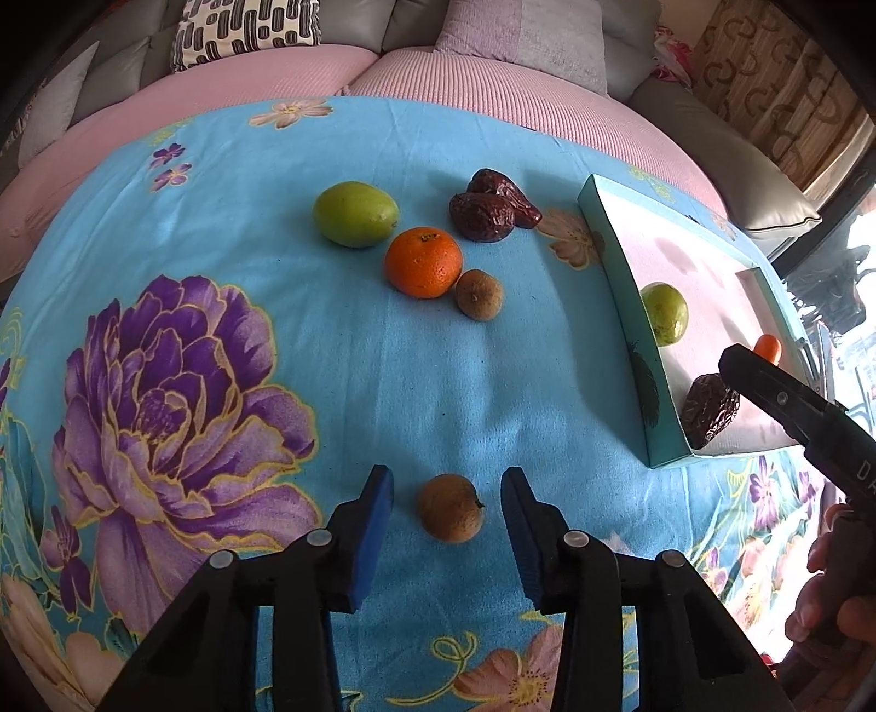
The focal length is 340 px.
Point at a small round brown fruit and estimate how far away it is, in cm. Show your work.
Location: (450, 508)
Opposite edges: (422, 525), (477, 495)
Size in pixels = sqrt((477 - 422)**2 + (525 - 495)**2) = 63 px
Actual size ~ 2.3 cm
Depth = focal length * actual size / size in pixels = 340 * 2.3 / 63 = 12.4 cm
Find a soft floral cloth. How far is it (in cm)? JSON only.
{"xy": [384, 384], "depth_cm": 14.6}
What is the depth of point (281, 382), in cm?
13.6
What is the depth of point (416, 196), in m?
0.204
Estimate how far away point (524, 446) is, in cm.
14.9
